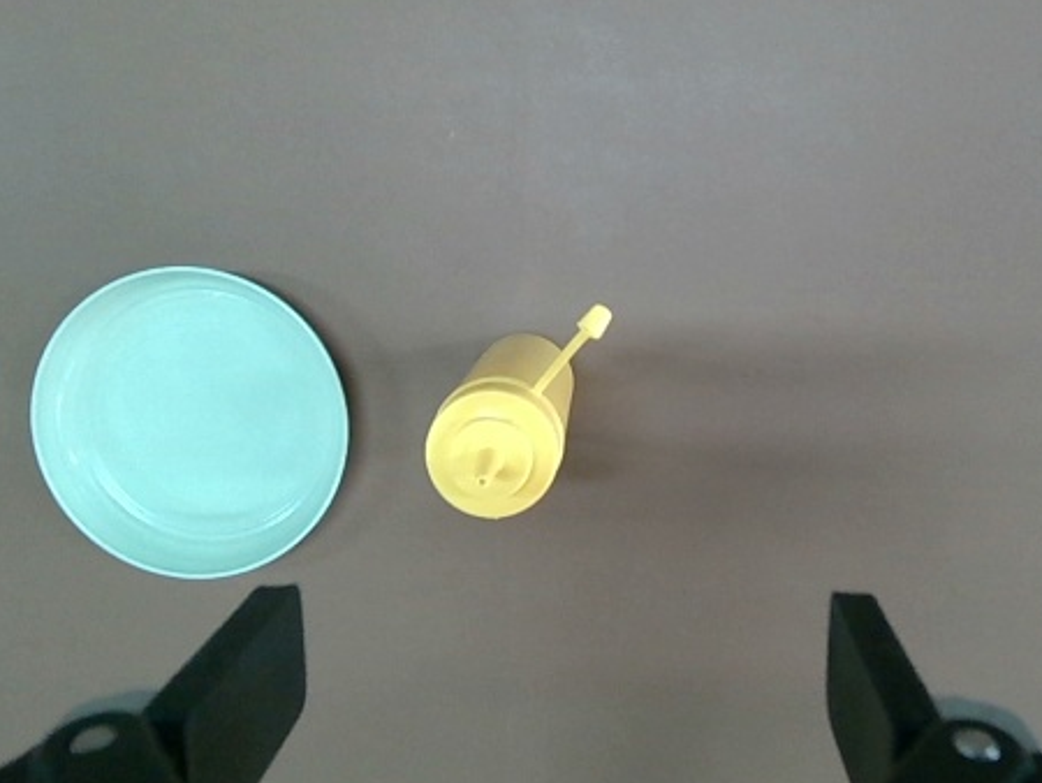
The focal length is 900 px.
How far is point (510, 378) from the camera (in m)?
0.436
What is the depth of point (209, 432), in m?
0.573
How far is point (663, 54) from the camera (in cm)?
55.4
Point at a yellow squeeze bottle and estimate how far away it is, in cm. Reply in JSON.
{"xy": [496, 441], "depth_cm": 40.9}
